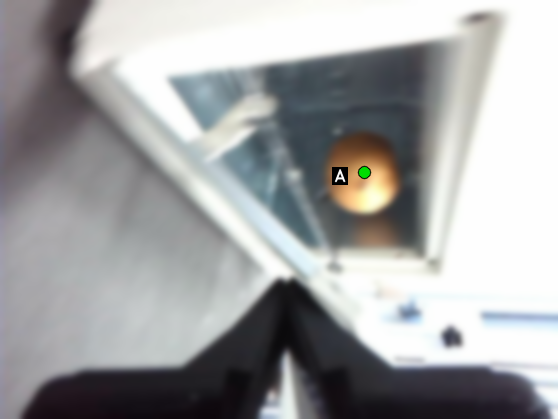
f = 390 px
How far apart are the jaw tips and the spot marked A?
The gap is 19.7 centimetres.

